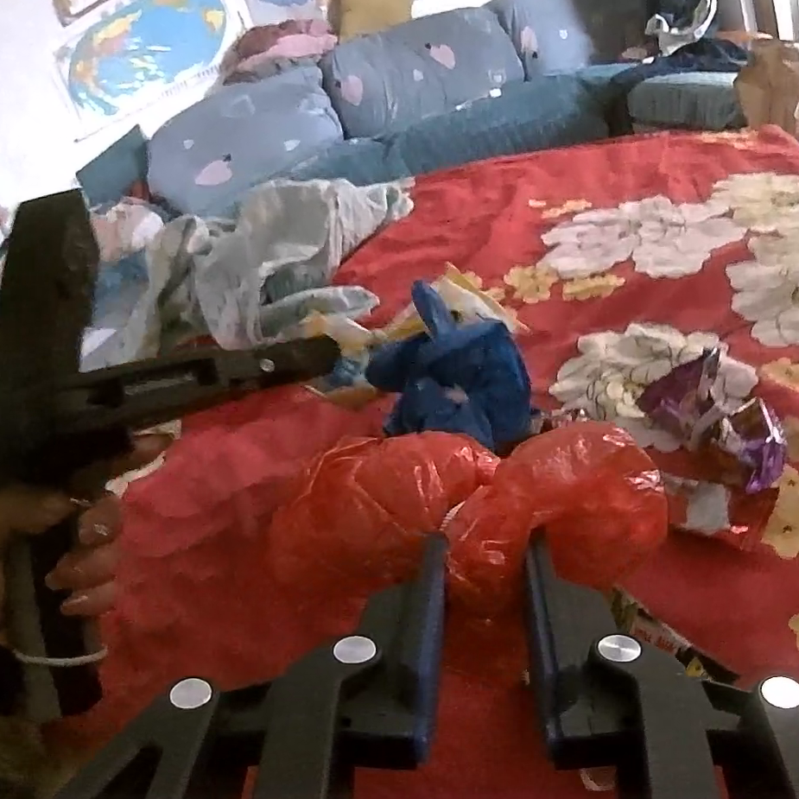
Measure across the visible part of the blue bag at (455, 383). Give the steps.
True span: about 7.6 cm
Opposite edges: (383, 345), (532, 424)
Apparent span = sqrt((532 - 383)^2 + (424 - 345)^2) = 169 px
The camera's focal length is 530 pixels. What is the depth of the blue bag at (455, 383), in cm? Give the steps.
Distance from the camera = focal length * true span / apparent span = 530 * 7.6 / 169 = 23.8 cm
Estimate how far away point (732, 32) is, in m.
1.835
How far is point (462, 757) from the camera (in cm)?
15.2
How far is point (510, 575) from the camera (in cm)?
10.7
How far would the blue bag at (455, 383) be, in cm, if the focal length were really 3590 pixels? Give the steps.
Distance from the camera = focal length * true span / apparent span = 3590 * 7.6 / 169 = 161.4 cm
